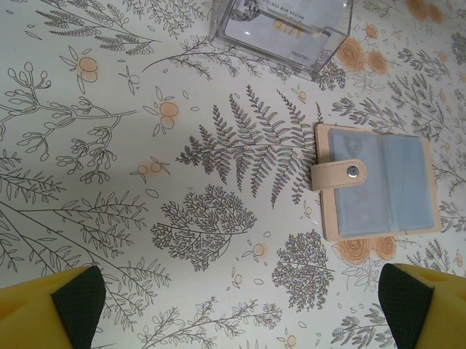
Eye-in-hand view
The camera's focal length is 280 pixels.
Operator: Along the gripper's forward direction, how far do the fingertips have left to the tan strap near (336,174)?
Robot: The tan strap near (336,174) is 13.6 cm ahead.
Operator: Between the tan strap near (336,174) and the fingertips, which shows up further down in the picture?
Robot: The fingertips are further down in the picture.
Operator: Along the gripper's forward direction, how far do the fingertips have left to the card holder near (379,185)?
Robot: The card holder near (379,185) is 16.7 cm ahead.
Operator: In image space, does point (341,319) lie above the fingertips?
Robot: No.
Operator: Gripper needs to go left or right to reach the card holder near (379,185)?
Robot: Right, that's it.
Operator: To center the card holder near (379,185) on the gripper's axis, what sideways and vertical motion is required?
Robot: It's 13.4 cm right and 5.4 cm down in the gripper's frame.
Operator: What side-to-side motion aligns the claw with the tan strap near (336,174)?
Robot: Looks like 7.9 cm right.
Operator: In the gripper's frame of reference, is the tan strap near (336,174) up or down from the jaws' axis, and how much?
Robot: The up/down move of the end effector in its own frame that lines it up with the tan strap near (336,174) is 2.8 cm down.
